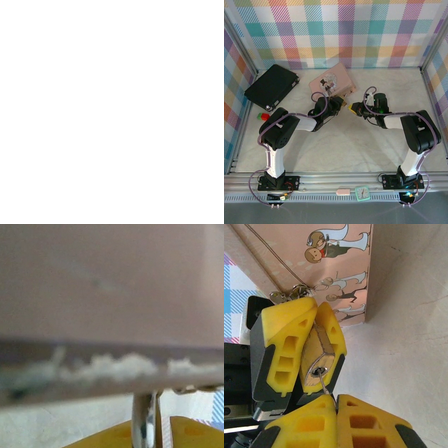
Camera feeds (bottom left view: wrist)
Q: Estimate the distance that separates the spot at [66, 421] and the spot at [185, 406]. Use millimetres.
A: Close to 509 mm.
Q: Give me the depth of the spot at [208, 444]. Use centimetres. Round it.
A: The camera is 7 cm from the spot at [208, 444].
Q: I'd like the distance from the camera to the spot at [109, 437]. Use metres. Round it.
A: 0.08 m.
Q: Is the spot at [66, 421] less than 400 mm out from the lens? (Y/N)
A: Y.
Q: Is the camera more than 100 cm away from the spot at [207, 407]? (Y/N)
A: N.
